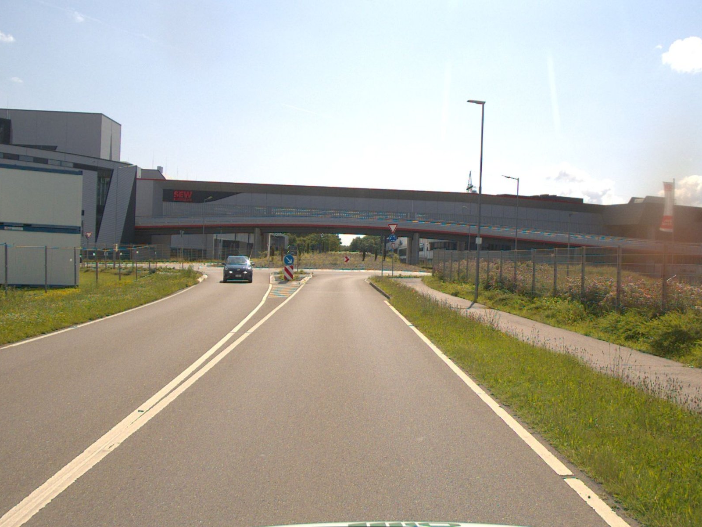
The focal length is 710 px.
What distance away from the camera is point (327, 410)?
23.6ft

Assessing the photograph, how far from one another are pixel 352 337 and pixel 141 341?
12.7 ft

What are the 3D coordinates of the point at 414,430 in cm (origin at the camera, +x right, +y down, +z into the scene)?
(57, 141, 631)

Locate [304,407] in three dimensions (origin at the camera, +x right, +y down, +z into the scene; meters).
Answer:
(-0.47, 1.40, 7.22)

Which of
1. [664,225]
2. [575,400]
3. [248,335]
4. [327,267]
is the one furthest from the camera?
[327,267]

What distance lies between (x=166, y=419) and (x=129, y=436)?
0.84 metres

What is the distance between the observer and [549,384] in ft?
25.7

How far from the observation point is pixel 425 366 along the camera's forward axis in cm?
1012

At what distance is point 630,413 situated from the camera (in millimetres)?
6373

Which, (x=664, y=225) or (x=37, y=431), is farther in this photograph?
(x=664, y=225)

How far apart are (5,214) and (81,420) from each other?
3105 cm

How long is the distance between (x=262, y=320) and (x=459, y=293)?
17174 mm

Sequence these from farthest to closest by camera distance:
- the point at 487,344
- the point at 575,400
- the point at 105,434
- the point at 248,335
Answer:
the point at 248,335 → the point at 487,344 → the point at 575,400 → the point at 105,434

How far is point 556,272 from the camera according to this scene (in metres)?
22.4

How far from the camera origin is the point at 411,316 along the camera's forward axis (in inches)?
709

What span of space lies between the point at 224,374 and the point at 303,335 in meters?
4.72

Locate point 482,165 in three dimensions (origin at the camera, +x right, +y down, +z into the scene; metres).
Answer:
(5.58, -3.95, 29.86)

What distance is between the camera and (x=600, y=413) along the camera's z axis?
6499mm

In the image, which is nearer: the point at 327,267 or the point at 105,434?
the point at 105,434

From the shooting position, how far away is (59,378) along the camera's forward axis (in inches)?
346

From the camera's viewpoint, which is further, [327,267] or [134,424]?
[327,267]

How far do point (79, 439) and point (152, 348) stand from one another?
5.97 metres

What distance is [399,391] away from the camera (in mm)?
8103
